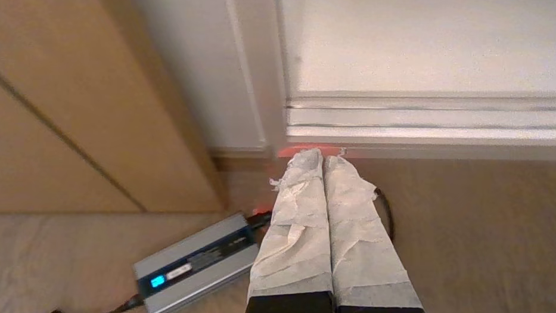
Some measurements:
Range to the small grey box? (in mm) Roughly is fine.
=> 665
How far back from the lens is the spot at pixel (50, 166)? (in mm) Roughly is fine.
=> 590
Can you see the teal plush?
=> Nope
